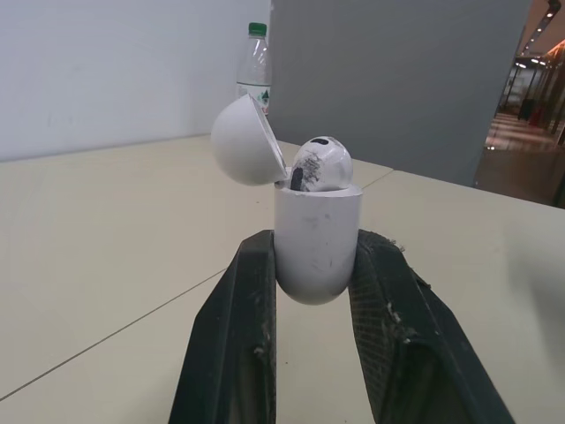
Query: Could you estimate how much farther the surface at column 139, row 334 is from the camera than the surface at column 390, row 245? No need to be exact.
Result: Around 139 mm.
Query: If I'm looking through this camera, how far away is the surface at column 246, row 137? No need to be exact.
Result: Around 74 mm.
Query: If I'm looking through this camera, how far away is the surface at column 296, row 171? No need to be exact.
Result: Around 77 mm.
